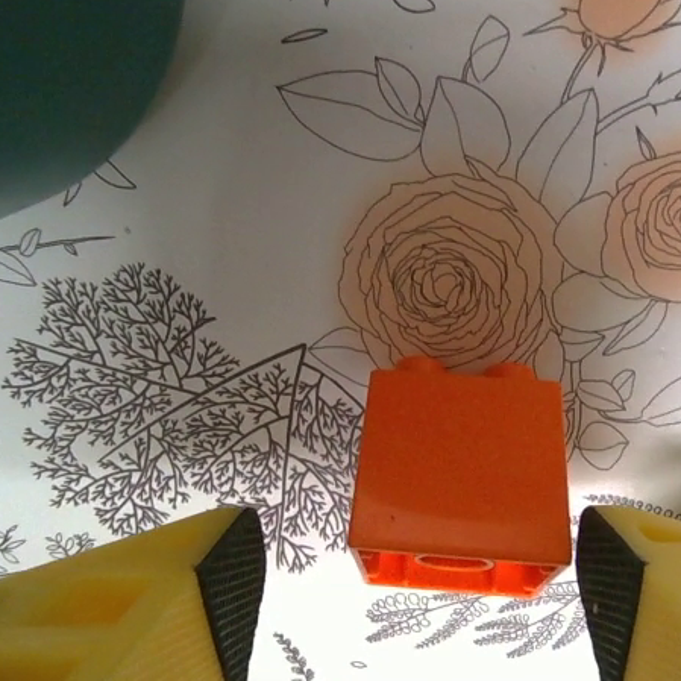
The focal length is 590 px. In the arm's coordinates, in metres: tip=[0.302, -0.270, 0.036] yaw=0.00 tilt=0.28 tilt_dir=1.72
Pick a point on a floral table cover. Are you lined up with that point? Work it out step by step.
Floral table cover: at (618, 188)
Spot straight below the gripper: (419, 534)
Error right in the image: about 0.034 m
Error up in the image: about 0.054 m
Image right, in the arm's axes = (cos(yaw), sin(yaw)) = (cos(0.00), sin(0.00)) = (1.000, 0.000)
Image up, in the arm's axes = (-sin(yaw), cos(yaw)) = (0.000, 1.000)
Move = error right * image right + error up * image up = 0.034 * (1.000, 0.000) + 0.054 * (0.000, 1.000) = (0.034, 0.054) m
Target = tip + move = (0.302, -0.270) + (0.034, 0.054) = (0.336, -0.216) m
Distance to move = sqrt(0.034^2 + 0.054^2) = 0.064 m
Lined up (within 0.02 m)? 0.064 >= 0.02, so no
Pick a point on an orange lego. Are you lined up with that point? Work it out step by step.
Orange lego: at (461, 487)
Spot straight below the gripper: (419, 534)
Error right in the image: about 0.006 m
Error up in the image: about 0.012 m
Image right, in the arm's axes = (cos(yaw), sin(yaw)) = (cos(0.00), sin(0.00)) = (1.000, 0.000)
Image up, in the arm's axes = (-sin(yaw), cos(yaw)) = (0.000, 1.000)
Move = error right * image right + error up * image up = 0.006 * (1.000, 0.000) + 0.012 * (0.000, 1.000) = (0.006, 0.012) m
Target = tip + move = (0.302, -0.270) + (0.006, 0.012) = (0.308, -0.258) m
Distance to move = sqrt(0.006^2 + 0.012^2) = 0.013 m
Lined up (within 0.02 m)? 0.013 < 0.02, so yes
